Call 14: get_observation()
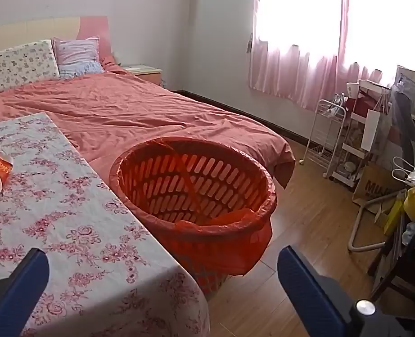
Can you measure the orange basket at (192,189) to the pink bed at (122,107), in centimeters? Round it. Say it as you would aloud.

One hundred seven centimetres

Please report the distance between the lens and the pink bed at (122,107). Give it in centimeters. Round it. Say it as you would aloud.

One hundred fifty centimetres

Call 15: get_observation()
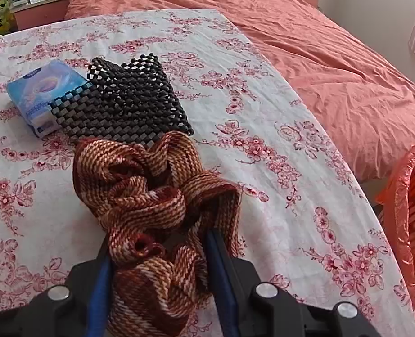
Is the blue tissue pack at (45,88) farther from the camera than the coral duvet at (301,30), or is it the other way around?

The coral duvet

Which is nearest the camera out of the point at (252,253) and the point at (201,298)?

The point at (201,298)

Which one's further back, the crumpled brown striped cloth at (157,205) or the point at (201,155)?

The point at (201,155)

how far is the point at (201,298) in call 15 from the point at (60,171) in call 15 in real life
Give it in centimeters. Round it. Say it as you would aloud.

Eleven centimetres

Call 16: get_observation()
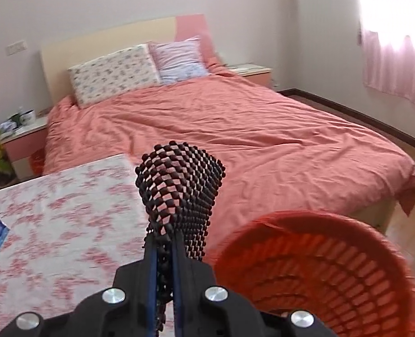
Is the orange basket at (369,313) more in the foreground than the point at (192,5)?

Yes

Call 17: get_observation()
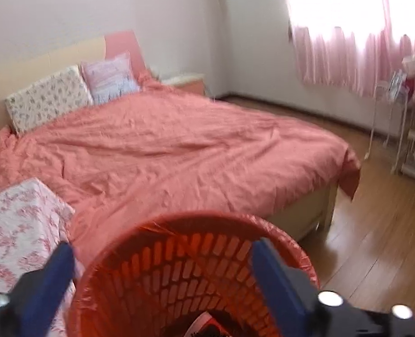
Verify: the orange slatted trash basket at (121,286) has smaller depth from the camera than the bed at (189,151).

Yes

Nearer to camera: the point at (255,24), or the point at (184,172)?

The point at (184,172)

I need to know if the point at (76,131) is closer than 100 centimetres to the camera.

No

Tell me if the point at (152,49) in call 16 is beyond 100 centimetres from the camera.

Yes

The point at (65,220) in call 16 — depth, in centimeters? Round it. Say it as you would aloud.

Thirty-nine centimetres

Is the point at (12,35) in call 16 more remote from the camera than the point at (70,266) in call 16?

Yes

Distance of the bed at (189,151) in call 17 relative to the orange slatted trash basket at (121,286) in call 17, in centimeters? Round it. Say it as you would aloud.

Eighty-three centimetres

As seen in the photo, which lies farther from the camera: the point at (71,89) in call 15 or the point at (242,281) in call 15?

The point at (71,89) in call 15

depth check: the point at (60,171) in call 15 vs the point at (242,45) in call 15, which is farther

The point at (242,45) in call 15

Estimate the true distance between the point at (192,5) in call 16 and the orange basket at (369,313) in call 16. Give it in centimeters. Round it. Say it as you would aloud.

Two hundred sixty-two centimetres

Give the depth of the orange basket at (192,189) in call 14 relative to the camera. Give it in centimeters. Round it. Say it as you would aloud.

Sixty centimetres

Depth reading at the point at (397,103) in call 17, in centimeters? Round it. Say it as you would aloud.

One hundred fifty-one centimetres

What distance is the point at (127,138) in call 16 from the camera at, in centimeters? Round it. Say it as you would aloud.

One hundred thirty centimetres

